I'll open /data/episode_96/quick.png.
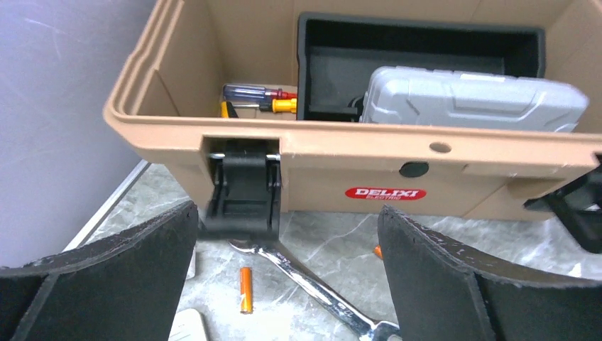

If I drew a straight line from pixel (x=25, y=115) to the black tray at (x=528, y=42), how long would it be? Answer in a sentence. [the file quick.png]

It's about 52.5 centimeters.

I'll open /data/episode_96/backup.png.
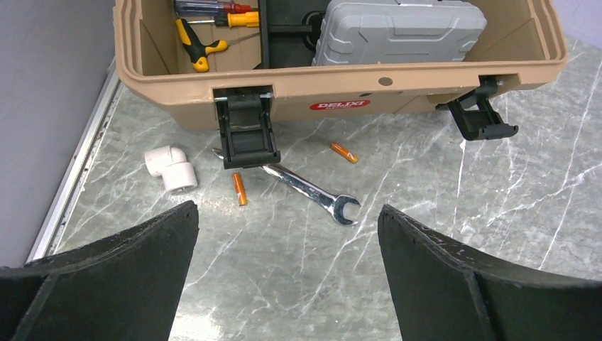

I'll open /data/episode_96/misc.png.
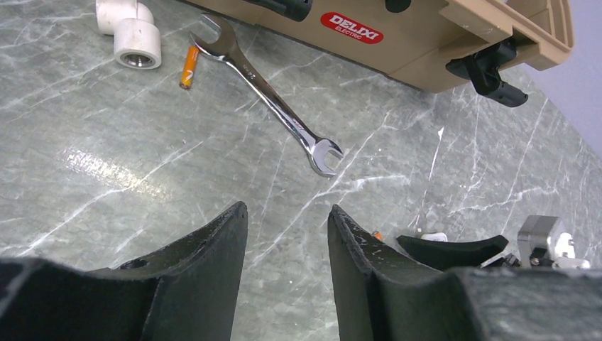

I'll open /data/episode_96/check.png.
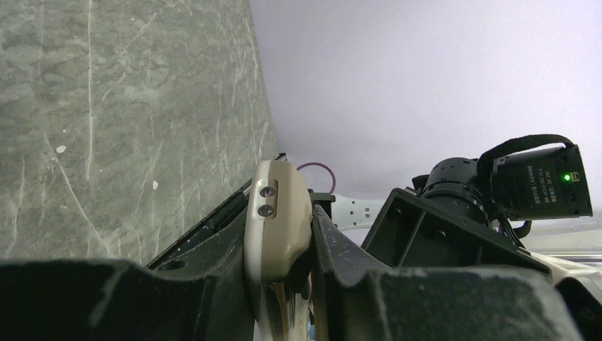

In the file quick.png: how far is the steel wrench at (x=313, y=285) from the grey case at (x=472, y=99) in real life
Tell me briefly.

Just about 22.8 centimeters.

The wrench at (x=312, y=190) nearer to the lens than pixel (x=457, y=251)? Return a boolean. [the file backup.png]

false

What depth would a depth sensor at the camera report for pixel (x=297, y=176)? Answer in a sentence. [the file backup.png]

It's about 42.0 centimeters away.

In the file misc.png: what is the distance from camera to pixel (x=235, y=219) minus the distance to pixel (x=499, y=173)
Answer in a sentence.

That's about -42.6 centimeters.

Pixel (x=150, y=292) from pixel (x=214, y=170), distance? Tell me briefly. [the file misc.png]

Around 26.3 centimeters.

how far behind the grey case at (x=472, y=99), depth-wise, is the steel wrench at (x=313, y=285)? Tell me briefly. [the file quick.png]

Around 5.3 centimeters deeper.

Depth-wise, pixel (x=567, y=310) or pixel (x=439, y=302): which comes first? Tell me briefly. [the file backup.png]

Pixel (x=567, y=310), by the look of it.

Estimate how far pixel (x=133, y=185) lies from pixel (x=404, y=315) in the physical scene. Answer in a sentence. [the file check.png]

It comes to 33.4 centimeters.

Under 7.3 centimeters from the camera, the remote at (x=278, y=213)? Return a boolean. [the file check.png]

false

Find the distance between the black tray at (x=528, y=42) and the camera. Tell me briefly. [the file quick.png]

Roughly 35.0 centimeters from the viewpoint.

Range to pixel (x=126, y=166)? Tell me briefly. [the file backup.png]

38.6 centimeters from the camera.

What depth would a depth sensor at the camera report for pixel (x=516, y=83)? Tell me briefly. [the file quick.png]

Around 26.9 centimeters.

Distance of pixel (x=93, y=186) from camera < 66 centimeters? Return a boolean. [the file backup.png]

true

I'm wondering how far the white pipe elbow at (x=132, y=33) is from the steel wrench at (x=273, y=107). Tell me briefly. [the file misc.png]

roughly 15.1 centimeters

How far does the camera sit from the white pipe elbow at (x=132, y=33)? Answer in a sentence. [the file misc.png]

That's 25.7 centimeters.

